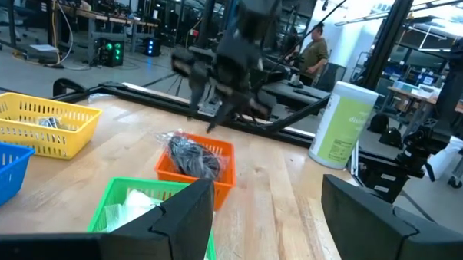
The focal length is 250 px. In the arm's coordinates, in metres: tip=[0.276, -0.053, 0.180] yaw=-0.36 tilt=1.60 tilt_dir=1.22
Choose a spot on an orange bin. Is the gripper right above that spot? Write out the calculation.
Orange bin: pixel (220, 148)
Going straight down, the gripper lands: below the image
Gap right in the image ≈ -0.025 m
Gap up in the image ≈ 0.343 m
Image right, in the arm's axes = (cos(yaw), sin(yaw)) = (cos(-0.36), sin(-0.36)) = (0.936, -0.352)
Image up, in the arm's axes = (-sin(yaw), cos(yaw)) = (0.352, 0.936)
Move = gap right × image right + gap up × image up = -0.025 × (0.936, -0.352) + 0.343 × (0.352, 0.936) = (0.097, 0.330) m
Target = tip + move = (0.276, -0.053) + (0.097, 0.330) = (0.373, 0.277) m
Length of the move = √(0.097² + 0.330²) = 0.344 m
Lined up (within 0.02 m)? 0.344 ≥ 0.02, so no
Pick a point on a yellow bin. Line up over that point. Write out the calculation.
Yellow bin: pixel (58, 143)
Going straight down, the gripper lands: below the image
Gap right in the image ≈ -0.263 m
Gap up in the image ≈ 0.254 m
Image right, in the arm's axes = (cos(yaw), sin(yaw)) = (cos(-0.36), sin(-0.36)) = (0.936, -0.352)
Image up, in the arm's axes = (-sin(yaw), cos(yaw)) = (0.352, 0.936)
Move = gap right × image right + gap up × image up = -0.263 × (0.936, -0.352) + 0.254 × (0.352, 0.936) = (-0.157, 0.330) m
Target = tip + move = (0.276, -0.053) + (-0.157, 0.330) = (0.119, 0.277) m
Length of the move = √((-0.157)² + 0.330²) = 0.365 m
Lined up to begin with (within 0.02 m)? 0.365 ≥ 0.02, so no
